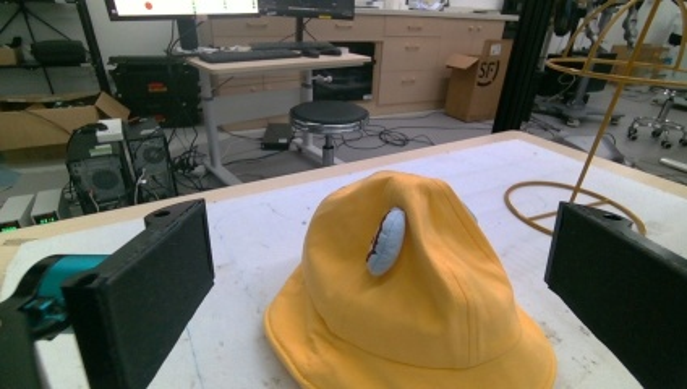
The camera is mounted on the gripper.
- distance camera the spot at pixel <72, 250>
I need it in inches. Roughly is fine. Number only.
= 14
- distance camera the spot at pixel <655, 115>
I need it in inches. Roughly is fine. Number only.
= 126
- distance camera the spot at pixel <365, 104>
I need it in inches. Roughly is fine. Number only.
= 118
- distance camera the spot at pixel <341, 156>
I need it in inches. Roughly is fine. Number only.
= 87
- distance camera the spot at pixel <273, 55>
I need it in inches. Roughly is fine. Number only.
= 61
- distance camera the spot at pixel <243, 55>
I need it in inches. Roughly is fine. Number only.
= 58
